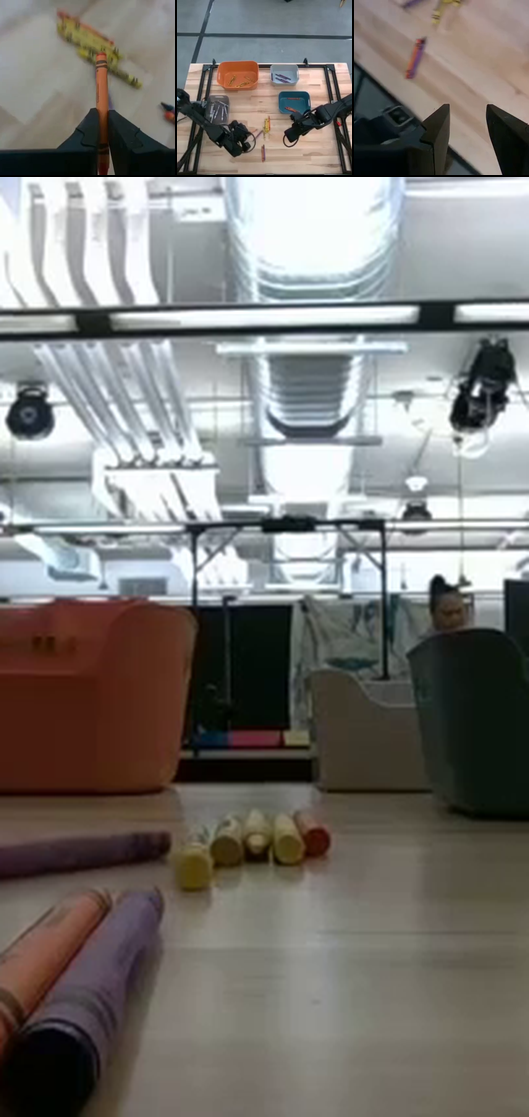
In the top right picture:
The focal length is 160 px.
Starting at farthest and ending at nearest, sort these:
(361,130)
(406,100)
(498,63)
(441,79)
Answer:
(361,130), (406,100), (441,79), (498,63)

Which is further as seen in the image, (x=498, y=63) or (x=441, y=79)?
(x=441, y=79)

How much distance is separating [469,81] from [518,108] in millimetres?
93

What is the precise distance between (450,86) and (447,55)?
0.057 meters

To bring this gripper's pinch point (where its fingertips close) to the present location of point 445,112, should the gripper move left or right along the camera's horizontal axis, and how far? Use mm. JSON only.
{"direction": "left", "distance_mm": 19}

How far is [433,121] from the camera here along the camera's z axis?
7.9 centimetres

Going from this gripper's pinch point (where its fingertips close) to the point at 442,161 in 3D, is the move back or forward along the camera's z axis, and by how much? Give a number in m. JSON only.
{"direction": "back", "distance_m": 0.029}

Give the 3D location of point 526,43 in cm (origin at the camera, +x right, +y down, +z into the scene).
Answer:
(12.0, -6.2, 21.3)

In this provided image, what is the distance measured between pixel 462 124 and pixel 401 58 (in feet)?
0.609

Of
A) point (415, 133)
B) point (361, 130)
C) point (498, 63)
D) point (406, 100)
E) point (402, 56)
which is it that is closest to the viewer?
point (415, 133)

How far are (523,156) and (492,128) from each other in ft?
0.107

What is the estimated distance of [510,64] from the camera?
9.09 inches

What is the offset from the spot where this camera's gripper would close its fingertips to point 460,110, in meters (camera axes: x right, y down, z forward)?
(0.016, 0.025, 0.192)

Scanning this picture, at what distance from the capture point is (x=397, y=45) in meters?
0.338

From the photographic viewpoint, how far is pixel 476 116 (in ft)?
0.937

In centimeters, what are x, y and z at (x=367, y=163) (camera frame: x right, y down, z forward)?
(-1.6, 1.6, 3.5)

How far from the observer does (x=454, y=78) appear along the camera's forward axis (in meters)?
0.289

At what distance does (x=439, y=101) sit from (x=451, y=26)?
0.468 ft

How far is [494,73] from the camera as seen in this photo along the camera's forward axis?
0.247m

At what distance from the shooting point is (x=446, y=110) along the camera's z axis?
9.5 centimetres

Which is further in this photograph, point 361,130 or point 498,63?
point 361,130

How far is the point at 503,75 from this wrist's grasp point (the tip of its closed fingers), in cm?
15.8

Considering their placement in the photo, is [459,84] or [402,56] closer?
[459,84]

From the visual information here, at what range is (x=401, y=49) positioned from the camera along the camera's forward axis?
1.101 feet

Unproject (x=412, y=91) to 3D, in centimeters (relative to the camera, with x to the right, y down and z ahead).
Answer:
(-6.1, 0.9, 35.1)

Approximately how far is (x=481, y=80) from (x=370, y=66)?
27.8 centimetres

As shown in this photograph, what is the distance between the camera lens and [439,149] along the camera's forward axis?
6.7 centimetres
